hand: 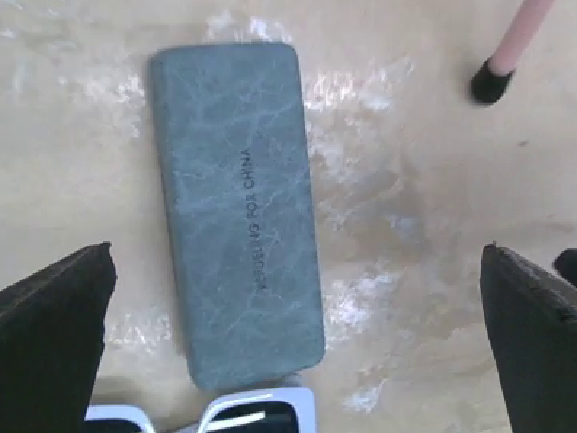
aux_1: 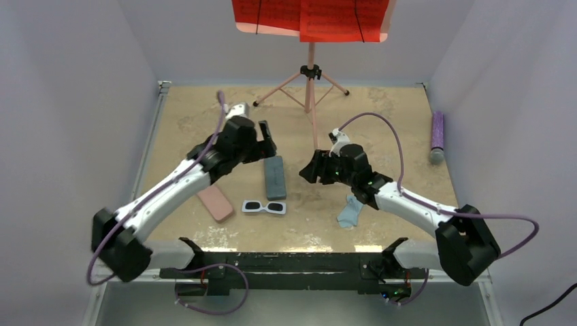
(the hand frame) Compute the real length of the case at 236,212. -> 160 mm.
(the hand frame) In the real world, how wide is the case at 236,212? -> About 68 mm across.
